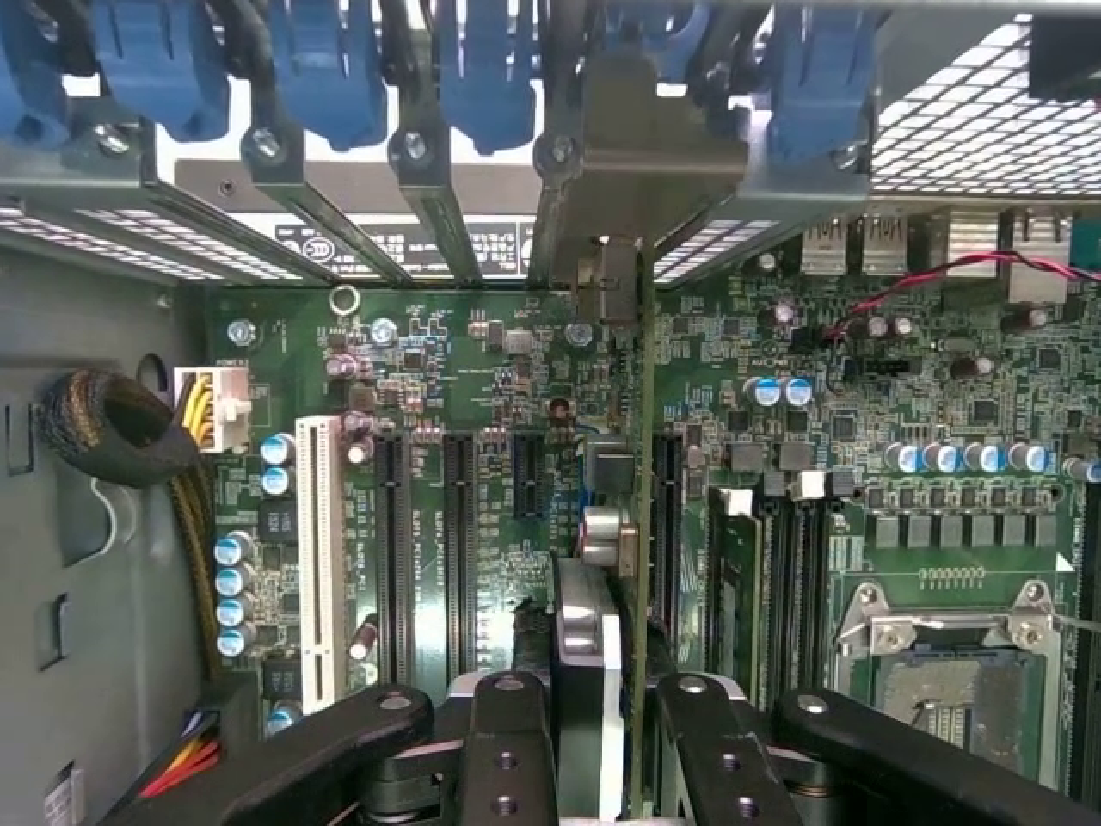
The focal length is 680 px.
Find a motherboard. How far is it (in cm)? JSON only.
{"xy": [873, 511], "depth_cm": 21.3}
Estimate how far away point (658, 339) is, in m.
0.207
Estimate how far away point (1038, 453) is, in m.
0.207
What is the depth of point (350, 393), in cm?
20.1
